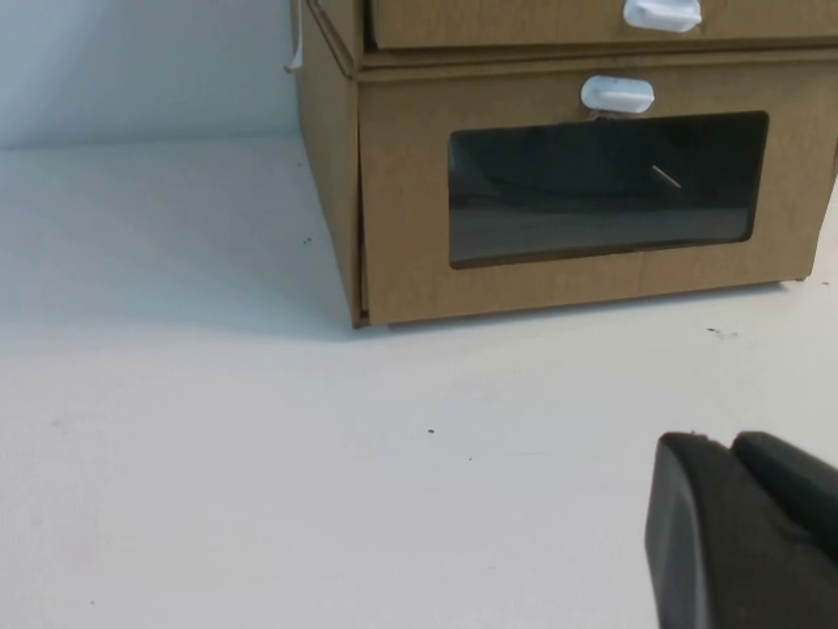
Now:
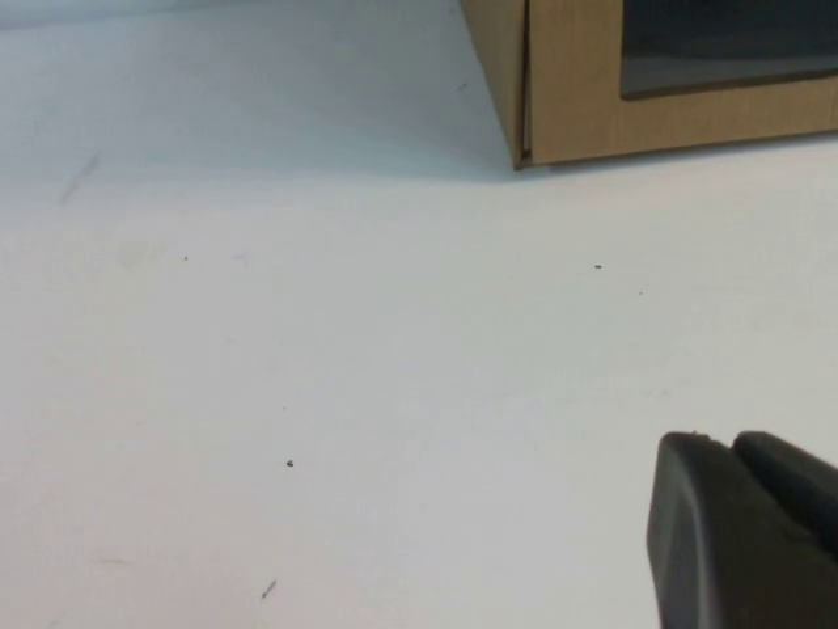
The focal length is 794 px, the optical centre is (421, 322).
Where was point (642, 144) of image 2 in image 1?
[472, 308]
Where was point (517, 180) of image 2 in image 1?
[357, 338]
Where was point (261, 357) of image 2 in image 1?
[69, 539]
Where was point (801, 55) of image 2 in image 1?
[610, 233]
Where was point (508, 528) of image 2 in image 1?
out of view
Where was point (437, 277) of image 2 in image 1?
[270, 443]
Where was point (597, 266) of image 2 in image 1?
[430, 431]
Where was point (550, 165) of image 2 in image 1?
[388, 325]
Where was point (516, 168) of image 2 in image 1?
[355, 326]
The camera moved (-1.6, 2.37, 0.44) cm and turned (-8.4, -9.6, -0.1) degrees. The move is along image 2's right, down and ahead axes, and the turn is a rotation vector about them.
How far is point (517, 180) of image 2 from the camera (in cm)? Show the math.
In image 1: (357, 338)
Lens distortion: small
Corrected for the turn = (357, 338) rotated by (8.4, 9.6, 0.1) degrees = (491, 221)
Parallax in y = 221 − 180 = 41 px
Pixels from centre = 221 − 322 = -101 px
Depth = (focal length × move down − pixels from centre × move ahead) ÷ parallax = (794 × 2.37 − (-101) × 0.44) ÷ 41 = (1881.78 − (-44.44)) ÷ 41 = 1926.22 ÷ 41 = 47.0 cm
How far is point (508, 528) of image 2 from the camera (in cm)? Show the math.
In image 1: out of view, so can't triangulate
Depth ≈ 27.8 cm
